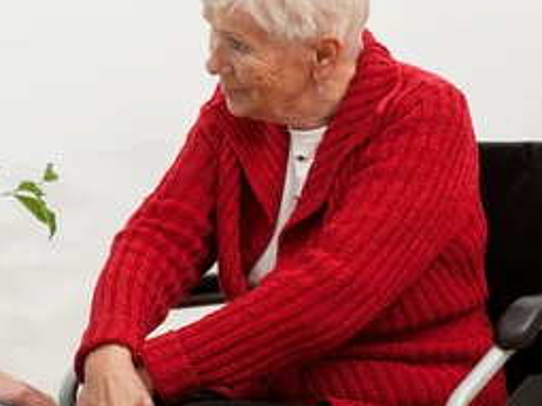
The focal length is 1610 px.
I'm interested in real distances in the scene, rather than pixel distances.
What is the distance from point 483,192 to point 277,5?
484 mm

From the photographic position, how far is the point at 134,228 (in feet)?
7.22

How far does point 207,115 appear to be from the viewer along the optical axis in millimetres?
2229

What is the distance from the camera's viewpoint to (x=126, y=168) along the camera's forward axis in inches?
112

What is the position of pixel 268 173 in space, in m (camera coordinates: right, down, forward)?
(0.00, -0.04, 2.13)

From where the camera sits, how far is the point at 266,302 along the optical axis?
6.38ft

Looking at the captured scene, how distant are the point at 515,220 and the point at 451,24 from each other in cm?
79

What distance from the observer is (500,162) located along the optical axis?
2.30 m

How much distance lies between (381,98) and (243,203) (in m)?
0.25

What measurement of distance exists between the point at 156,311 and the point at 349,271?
1.06 feet

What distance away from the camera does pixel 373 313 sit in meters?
1.96

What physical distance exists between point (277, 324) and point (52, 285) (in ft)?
3.18

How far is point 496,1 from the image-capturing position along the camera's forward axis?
3.01 metres

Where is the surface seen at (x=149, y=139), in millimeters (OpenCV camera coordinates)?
(-215, -113, 2860)

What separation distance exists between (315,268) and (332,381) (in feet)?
0.53

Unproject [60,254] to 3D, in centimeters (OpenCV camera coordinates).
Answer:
(-37, 9, 283)

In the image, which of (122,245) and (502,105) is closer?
(122,245)

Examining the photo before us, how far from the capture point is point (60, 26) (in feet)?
9.19

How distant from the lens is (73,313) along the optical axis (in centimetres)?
284

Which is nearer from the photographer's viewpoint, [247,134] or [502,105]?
[247,134]

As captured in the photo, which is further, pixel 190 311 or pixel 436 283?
pixel 190 311
